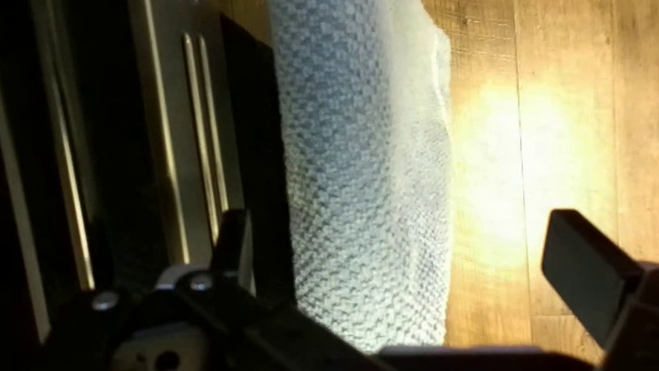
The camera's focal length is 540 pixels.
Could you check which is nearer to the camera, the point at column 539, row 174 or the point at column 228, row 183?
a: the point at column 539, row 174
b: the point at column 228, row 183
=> b: the point at column 228, row 183
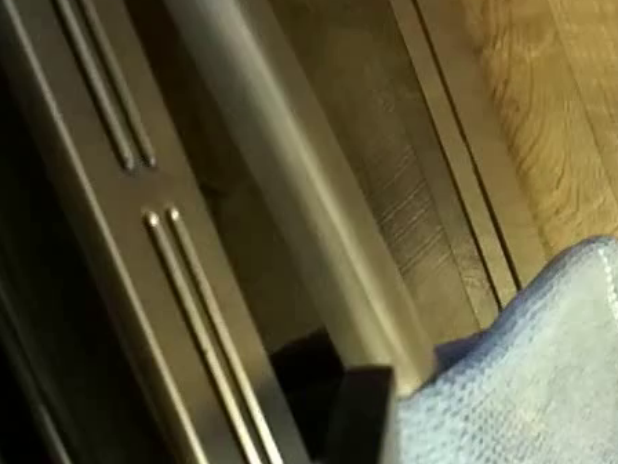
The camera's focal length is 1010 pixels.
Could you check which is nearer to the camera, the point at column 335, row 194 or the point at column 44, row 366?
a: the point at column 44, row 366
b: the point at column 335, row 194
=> a: the point at column 44, row 366
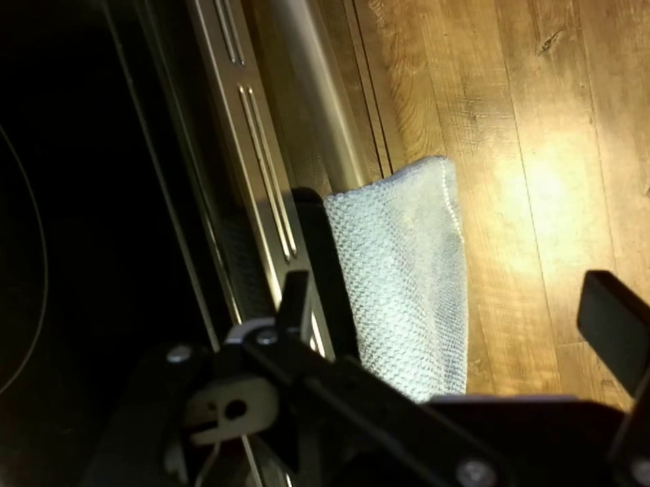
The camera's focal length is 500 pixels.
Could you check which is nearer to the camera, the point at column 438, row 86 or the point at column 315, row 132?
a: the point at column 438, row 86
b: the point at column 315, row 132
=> b: the point at column 315, row 132
